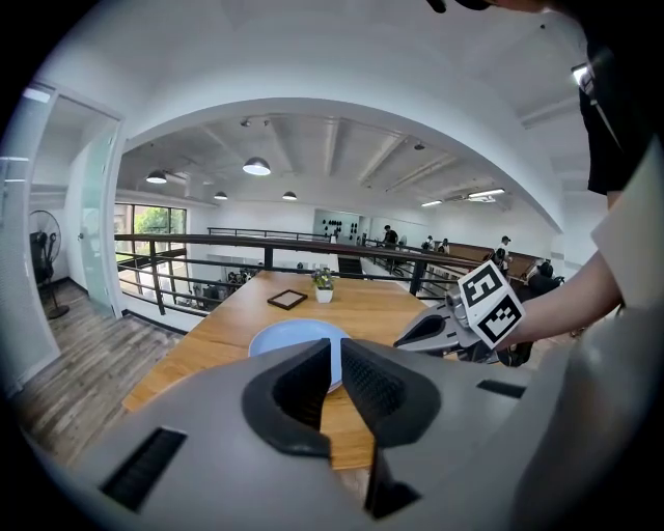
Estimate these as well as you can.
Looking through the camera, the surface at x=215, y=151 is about 3.14 meters away.
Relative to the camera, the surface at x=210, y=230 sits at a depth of 5.24 meters.
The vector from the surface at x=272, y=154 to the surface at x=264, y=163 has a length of 2.14 meters.
